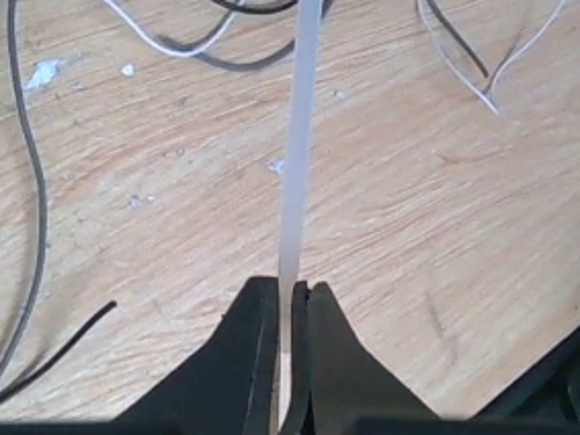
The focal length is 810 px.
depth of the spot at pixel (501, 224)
44.2 cm, roughly.
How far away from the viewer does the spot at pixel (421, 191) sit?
About 41.3 cm from the camera.
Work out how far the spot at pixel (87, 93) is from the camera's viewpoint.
32.3 cm from the camera.
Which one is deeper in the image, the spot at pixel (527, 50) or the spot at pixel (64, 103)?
I think the spot at pixel (527, 50).
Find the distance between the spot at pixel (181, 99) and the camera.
I'd say 34.4 cm.
